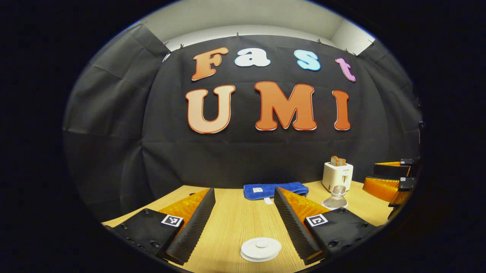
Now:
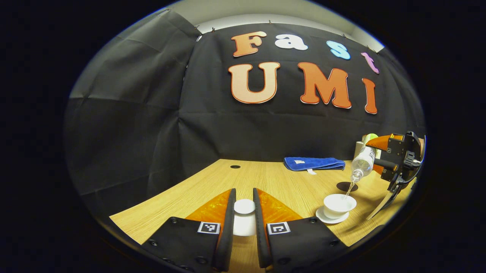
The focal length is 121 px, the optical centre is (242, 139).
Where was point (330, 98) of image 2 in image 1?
[290, 120]
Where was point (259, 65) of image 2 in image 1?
[214, 90]
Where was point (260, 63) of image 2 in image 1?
[215, 87]
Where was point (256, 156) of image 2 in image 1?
[215, 183]
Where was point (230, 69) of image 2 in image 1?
[187, 95]
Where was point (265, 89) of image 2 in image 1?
[219, 118]
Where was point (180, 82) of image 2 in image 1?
[142, 111]
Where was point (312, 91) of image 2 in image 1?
[269, 116]
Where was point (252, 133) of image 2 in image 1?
[208, 162]
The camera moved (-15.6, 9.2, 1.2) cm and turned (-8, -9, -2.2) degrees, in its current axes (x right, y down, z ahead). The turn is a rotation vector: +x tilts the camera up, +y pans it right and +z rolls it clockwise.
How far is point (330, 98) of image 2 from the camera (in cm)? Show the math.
Match in image 1: (290, 120)
Lens distortion: too large to triangulate
Depth by eye ≈ 55.9 cm
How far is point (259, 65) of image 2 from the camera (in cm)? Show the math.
Match in image 1: (214, 90)
Lens distortion: too large to triangulate
Depth by eye ≈ 62.5 cm
